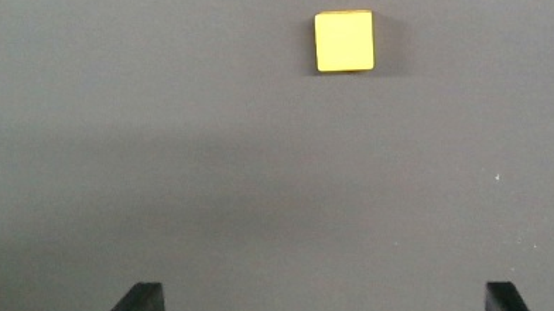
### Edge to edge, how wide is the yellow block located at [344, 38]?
Roughly 5.0 centimetres.

